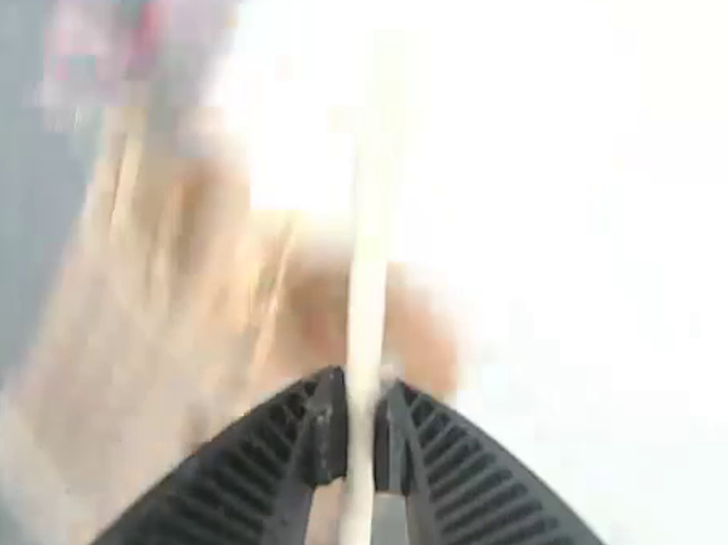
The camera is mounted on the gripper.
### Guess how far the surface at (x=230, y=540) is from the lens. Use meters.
Around 0.090 m.

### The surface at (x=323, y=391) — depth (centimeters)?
11.7 cm from the camera.

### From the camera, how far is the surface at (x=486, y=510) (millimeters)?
About 95 mm.

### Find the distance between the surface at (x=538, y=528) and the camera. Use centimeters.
Estimated at 9.1 cm.

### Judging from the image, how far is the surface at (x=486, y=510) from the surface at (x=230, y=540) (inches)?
Approximately 1.3 in.

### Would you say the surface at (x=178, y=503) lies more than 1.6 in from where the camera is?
yes

